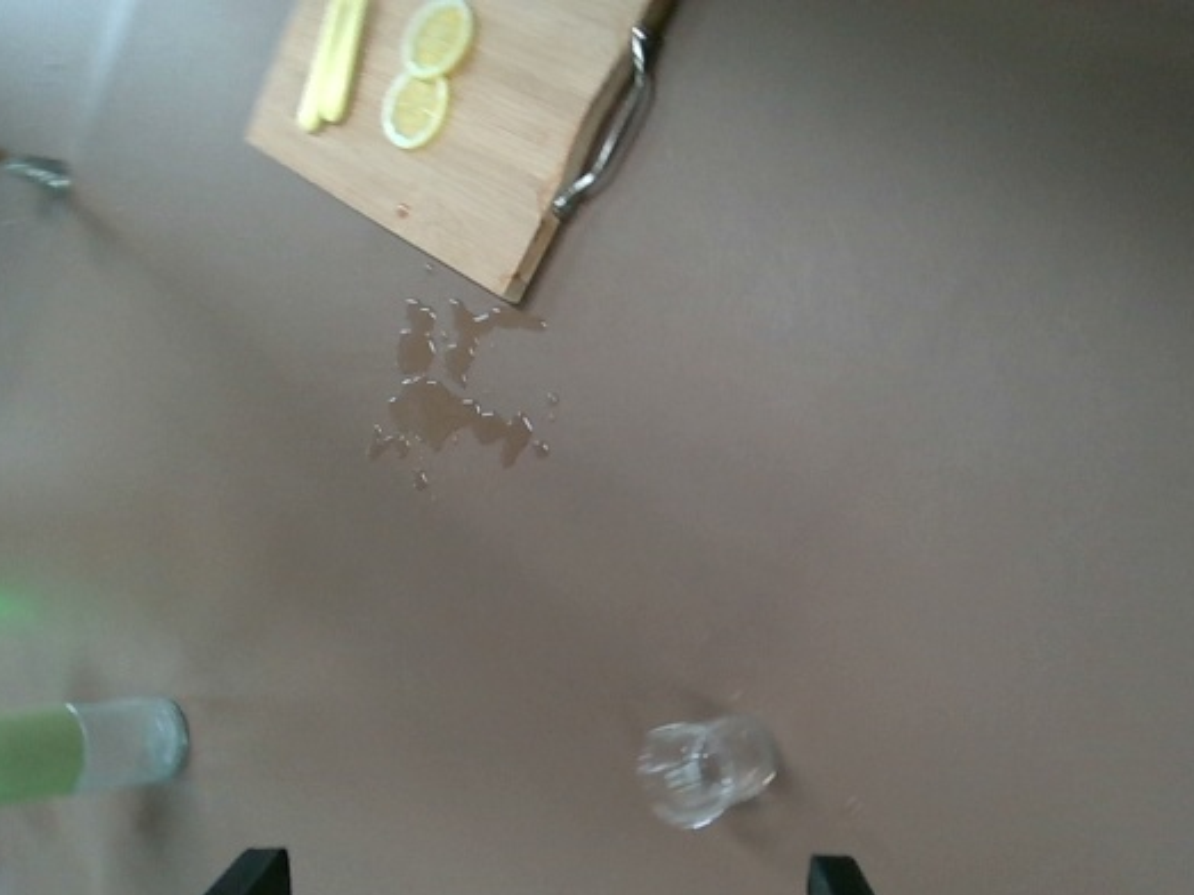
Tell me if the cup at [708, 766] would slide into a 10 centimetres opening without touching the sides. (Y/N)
Y
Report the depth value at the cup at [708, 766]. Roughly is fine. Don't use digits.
forty-eight centimetres
